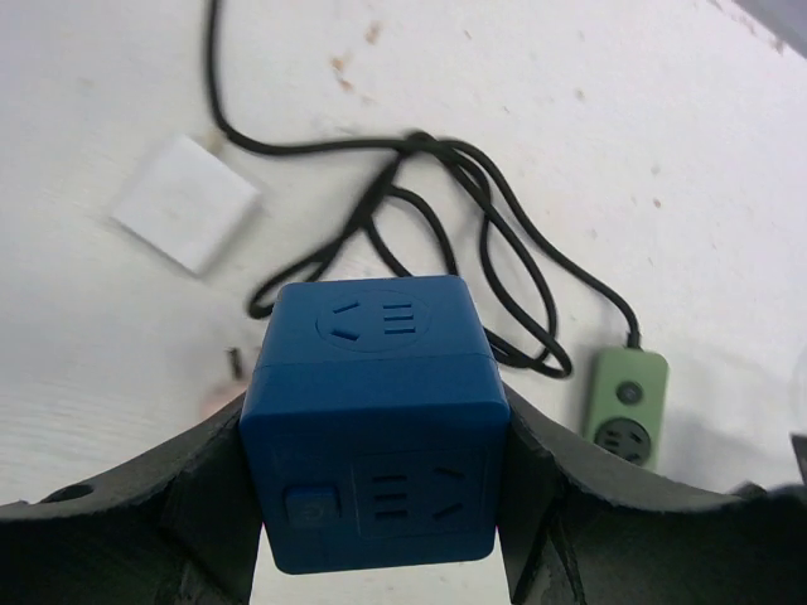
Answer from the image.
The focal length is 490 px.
<question>Estimate the actual length of the blue cube. I need it in inches.</question>
<answer>Maybe 3.1 inches.</answer>
<question>camera to the green power strip distance pls
I need it in inches.</question>
<answer>Around 13.3 inches.</answer>
<question>The blue cube less wide than 5 inches?</question>
<answer>yep</answer>
